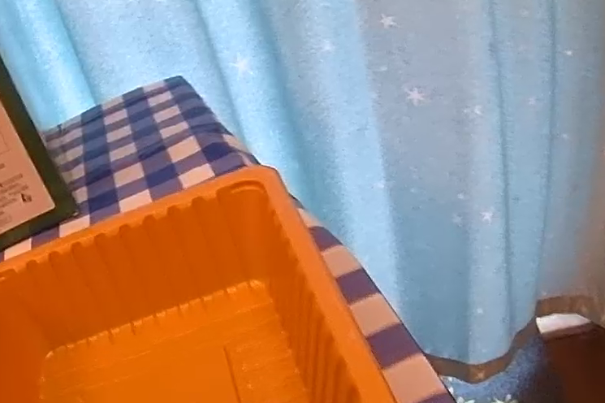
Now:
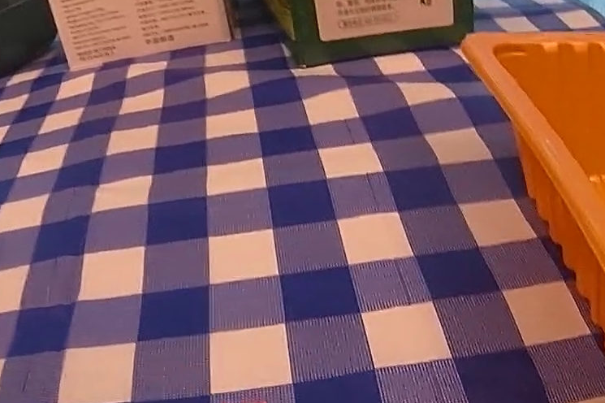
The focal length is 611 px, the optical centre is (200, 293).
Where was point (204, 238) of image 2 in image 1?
out of view
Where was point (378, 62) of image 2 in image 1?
[6, 254]
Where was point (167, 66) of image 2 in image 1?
out of view
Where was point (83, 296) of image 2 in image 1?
out of view
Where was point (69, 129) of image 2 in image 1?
out of view
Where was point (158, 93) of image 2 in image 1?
out of view
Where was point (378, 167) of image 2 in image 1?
out of view
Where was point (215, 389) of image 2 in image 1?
out of view
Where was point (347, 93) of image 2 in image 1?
out of view
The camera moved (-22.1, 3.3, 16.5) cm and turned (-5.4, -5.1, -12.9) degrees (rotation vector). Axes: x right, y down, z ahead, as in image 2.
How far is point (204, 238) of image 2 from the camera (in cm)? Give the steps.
In image 1: out of view, so can't triangulate
Estimated depth ≈ 26.4 cm
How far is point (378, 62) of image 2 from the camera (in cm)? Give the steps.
In image 1: (6, 254)
Lens distortion: too large to triangulate
Estimated depth ≈ 35.9 cm
